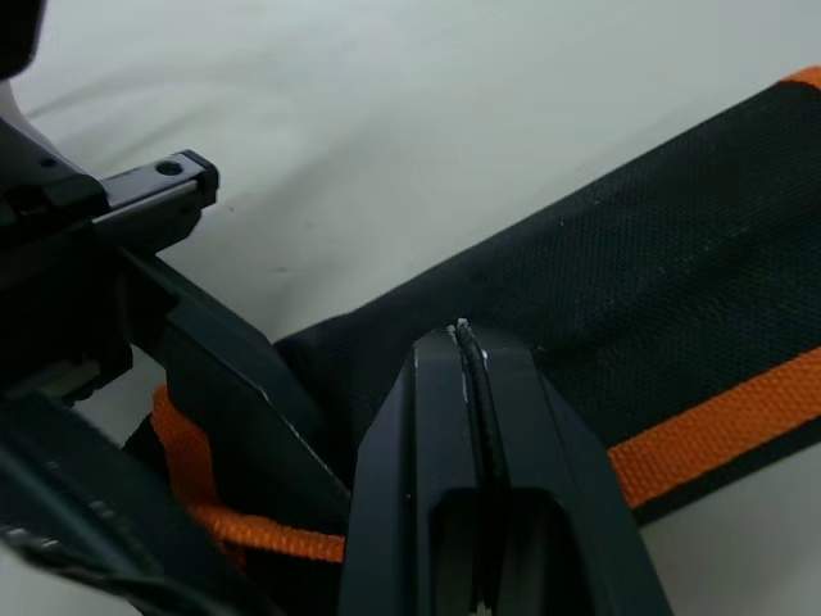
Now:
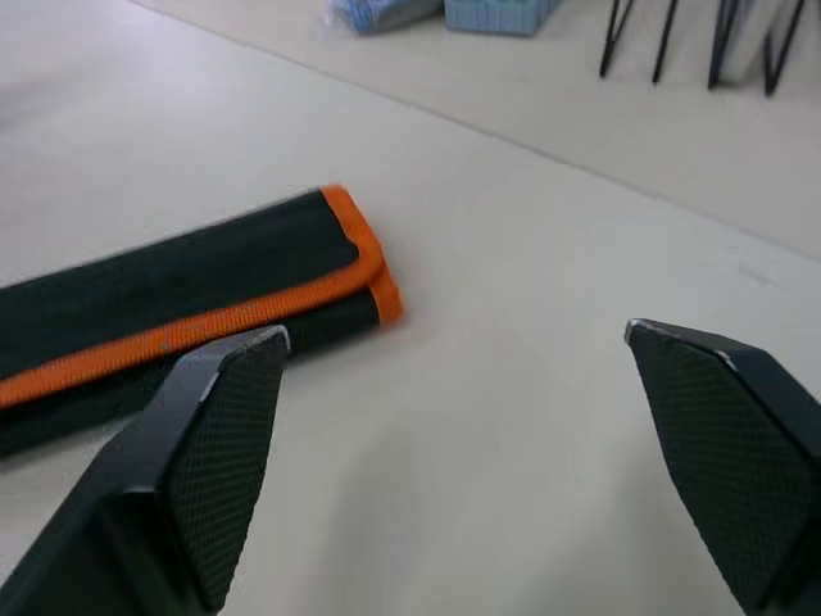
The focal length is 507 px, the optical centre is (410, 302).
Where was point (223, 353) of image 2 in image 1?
on the gripper
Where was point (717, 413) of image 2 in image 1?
on the gripper
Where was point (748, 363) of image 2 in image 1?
on the gripper
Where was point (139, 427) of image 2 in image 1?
on the gripper
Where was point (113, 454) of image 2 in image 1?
on the gripper
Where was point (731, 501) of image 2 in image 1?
on the gripper
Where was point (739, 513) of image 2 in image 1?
on the gripper
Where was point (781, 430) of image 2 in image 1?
on the gripper
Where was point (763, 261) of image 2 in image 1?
out of view
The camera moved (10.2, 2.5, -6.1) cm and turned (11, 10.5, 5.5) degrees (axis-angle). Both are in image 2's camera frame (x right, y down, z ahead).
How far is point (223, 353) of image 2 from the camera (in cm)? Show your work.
Same point in image 1: it moves with the camera, so can't triangulate
Depth ≈ 7.7 cm
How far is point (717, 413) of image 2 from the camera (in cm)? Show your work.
Same point in image 1: it moves with the camera, so can't triangulate
Depth ≈ 7.3 cm
